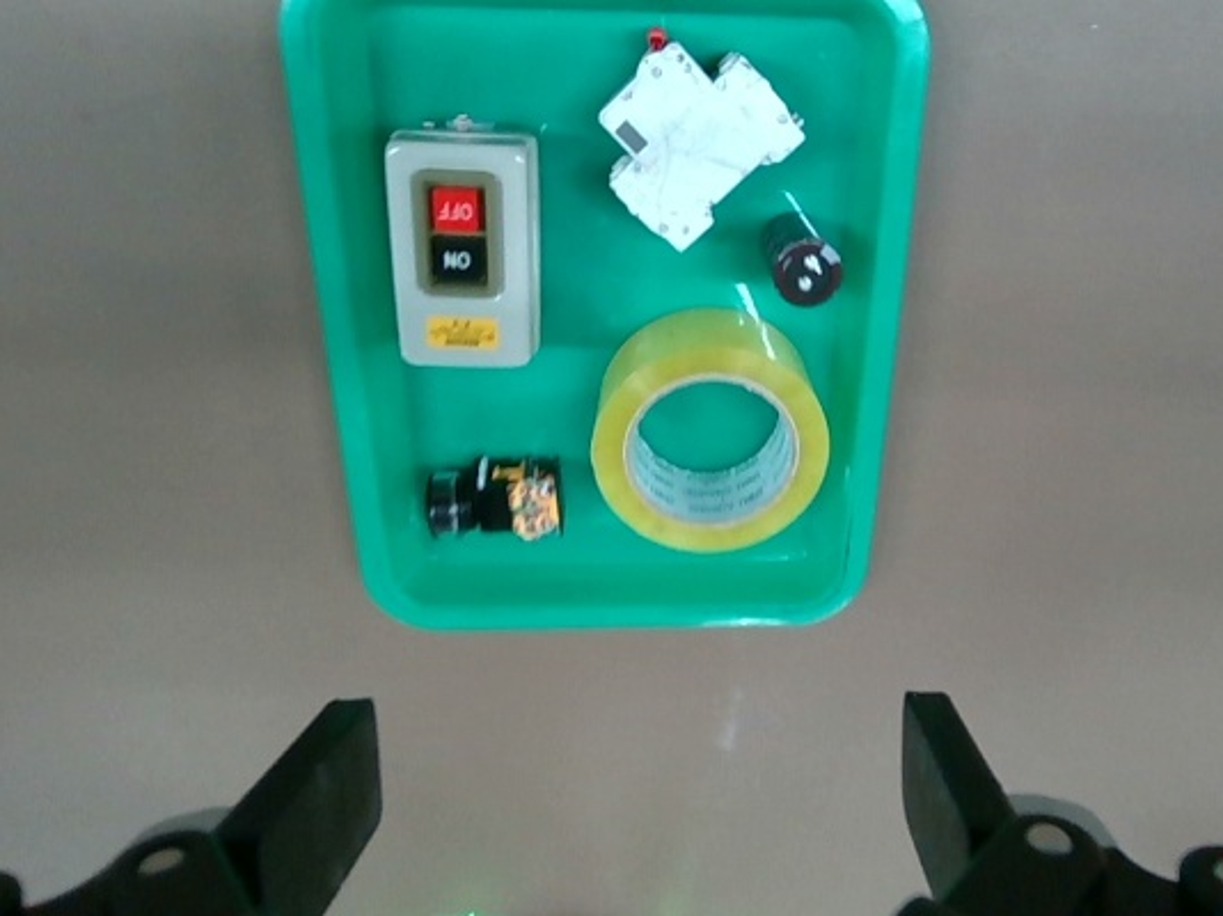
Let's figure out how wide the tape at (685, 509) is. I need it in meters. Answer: 0.108 m
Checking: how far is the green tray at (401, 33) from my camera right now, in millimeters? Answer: 376 mm
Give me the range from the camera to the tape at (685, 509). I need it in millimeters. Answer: 441 mm
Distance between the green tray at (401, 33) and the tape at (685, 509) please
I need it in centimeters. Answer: 25.2 cm
